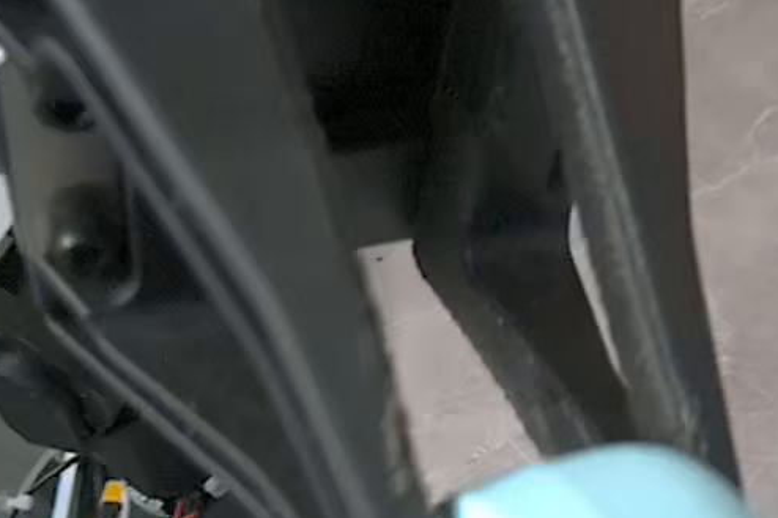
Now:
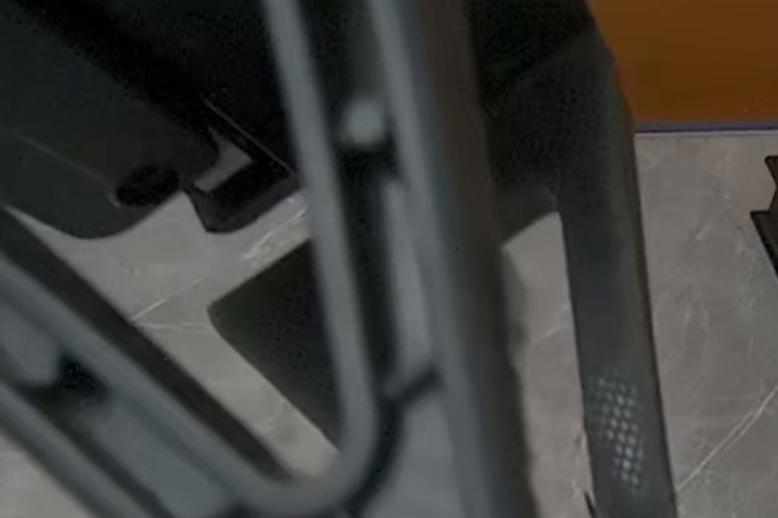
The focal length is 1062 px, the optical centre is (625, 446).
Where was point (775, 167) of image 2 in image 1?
out of view
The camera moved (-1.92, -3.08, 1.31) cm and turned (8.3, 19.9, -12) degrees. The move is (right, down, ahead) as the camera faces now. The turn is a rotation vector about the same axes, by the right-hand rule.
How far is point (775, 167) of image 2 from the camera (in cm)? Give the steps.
Match in image 1: out of view, so can't triangulate
Estimated depth ~ 59.1 cm
